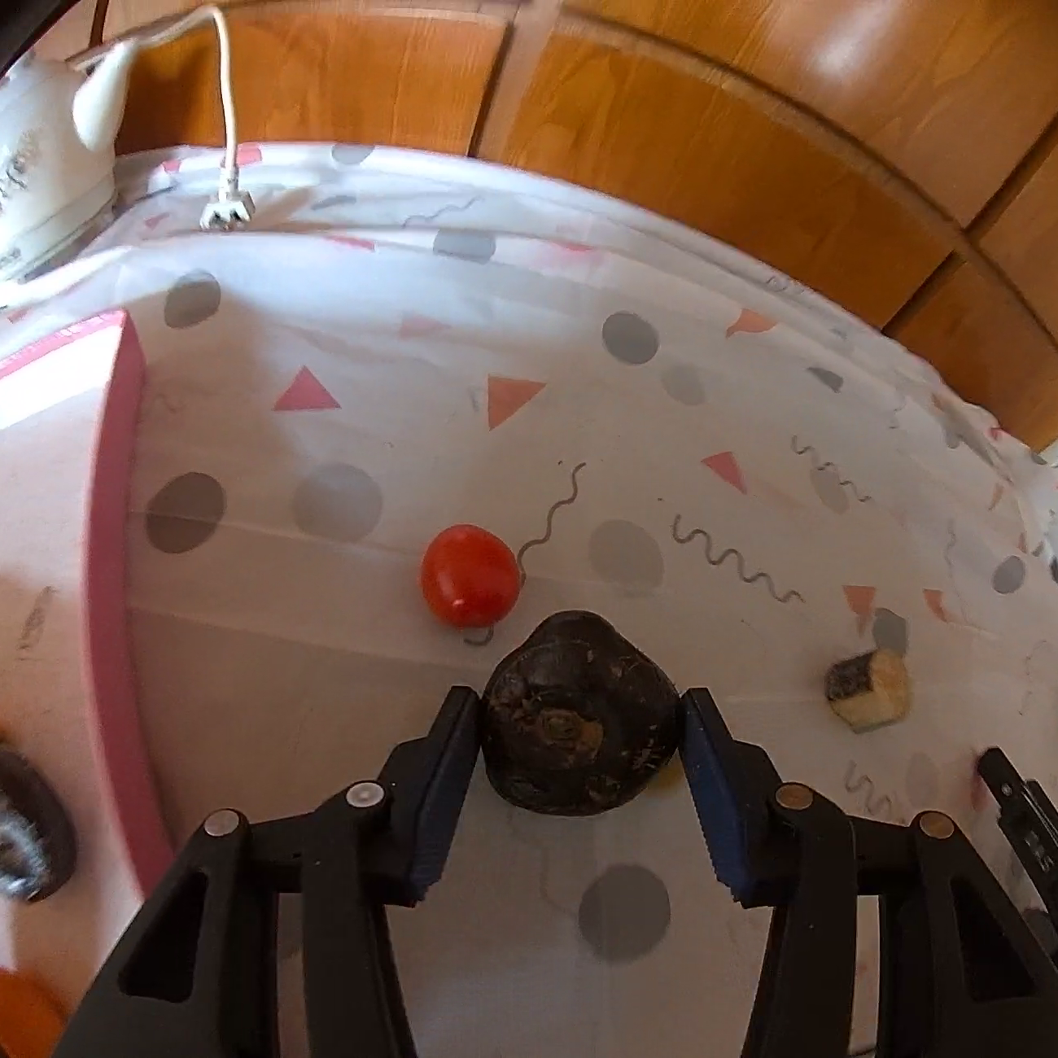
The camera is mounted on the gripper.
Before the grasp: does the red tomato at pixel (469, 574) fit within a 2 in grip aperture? Yes.
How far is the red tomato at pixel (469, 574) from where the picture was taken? It's 13.4 cm away.
